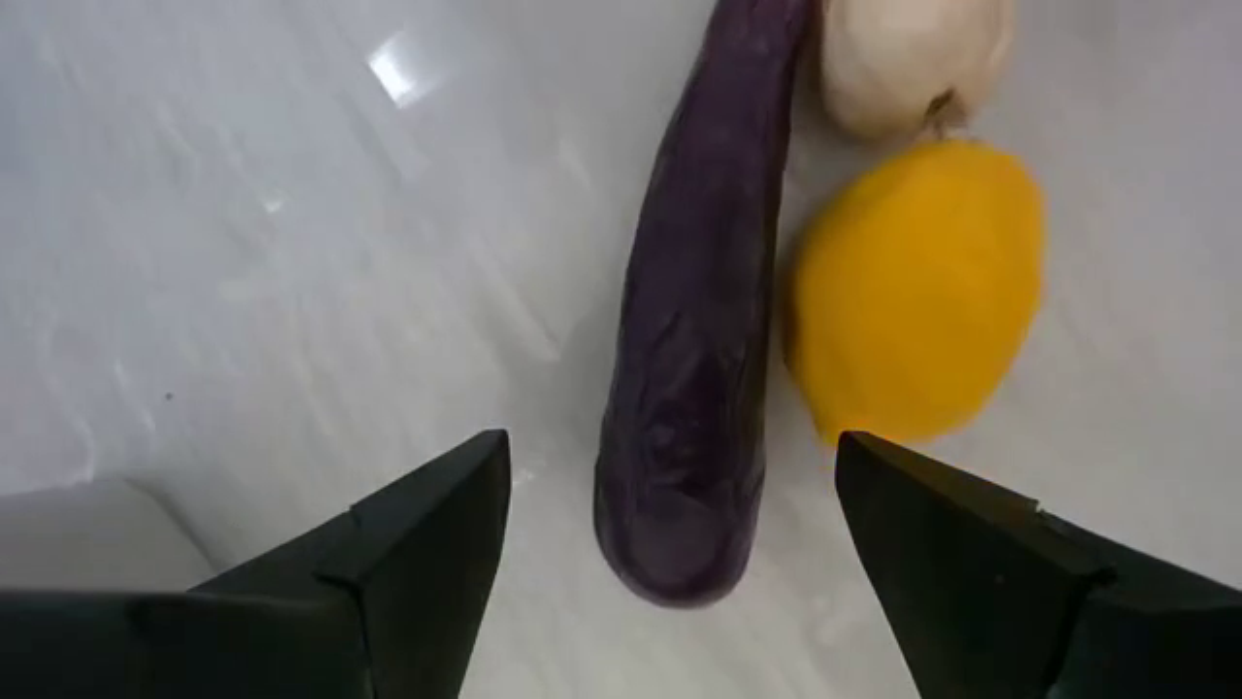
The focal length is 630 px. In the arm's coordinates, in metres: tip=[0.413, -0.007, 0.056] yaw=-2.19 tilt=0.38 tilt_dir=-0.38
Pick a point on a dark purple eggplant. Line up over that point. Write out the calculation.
Dark purple eggplant: pixel (689, 369)
Going straight down, the gripper lands at: (685, 447)
Offset right in the picture: about 0.001 m
Offset up in the picture: about 0.016 m
Picture right, in the arm's axes = (cos(yaw), sin(yaw)) = (cos(-2.19), sin(-2.19)) = (-0.580, -0.814)
Picture up, in the arm's axes = (-sin(yaw), cos(yaw)) = (0.814, -0.580)
Move = offset right * picture right + offset up * picture up = 0.001 * (-0.580, -0.814) + 0.016 * (0.814, -0.580) = (0.012, -0.010) m
New position = tip + move = (0.413, -0.007) + (0.012, -0.010) = (0.425, -0.017) m
Distance to move = sqrt(0.012^2 + (-0.010)^2) = 0.016 m
Lined up before the move (within 0.02 m)? 0.016 < 0.02, so yes
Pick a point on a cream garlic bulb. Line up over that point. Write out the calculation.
Cream garlic bulb: pixel (907, 57)
Going straight down, the gripper lands at: (685, 447)
Offset right in the picture: about 0.046 m
Offset up in the picture: about 0.079 m
Picture right, in the arm's axes = (cos(yaw), sin(yaw)) = (cos(-2.19), sin(-2.19)) = (-0.580, -0.814)
Picture up, in the arm's axes = (-sin(yaw), cos(yaw)) = (0.814, -0.580)
Move = offset right * picture right + offset up * picture up = 0.046 * (-0.580, -0.814) + 0.079 * (0.814, -0.580) = (0.038, -0.083) m
New position = tip + move = (0.413, -0.007) + (0.038, -0.083) = (0.451, -0.090) m
Distance to move = sqrt(0.038^2 + (-0.083)^2) = 0.091 m
Lined up before the move (within 0.02 m)? 0.091 >= 0.02, so no
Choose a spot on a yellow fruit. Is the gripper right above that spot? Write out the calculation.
Yellow fruit: pixel (915, 292)
Going straight down, the gripper lands at: (685, 447)
Offset right in the picture: about 0.045 m
Offset up in the picture: about 0.031 m
Picture right, in the arm's axes = (cos(yaw), sin(yaw)) = (cos(-2.19), sin(-2.19)) = (-0.580, -0.814)
Picture up, in the arm's axes = (-sin(yaw), cos(yaw)) = (0.814, -0.580)
Move = offset right * picture right + offset up * picture up = 0.045 * (-0.580, -0.814) + 0.031 * (0.814, -0.580) = (-0.001, -0.055) m
New position = tip + move = (0.413, -0.007) + (-0.001, -0.055) = (0.412, -0.062) m
Distance to move = sqrt((-0.001)^2 + (-0.055)^2) = 0.055 m
Lined up (within 0.02 m)? 0.055 >= 0.02, so no
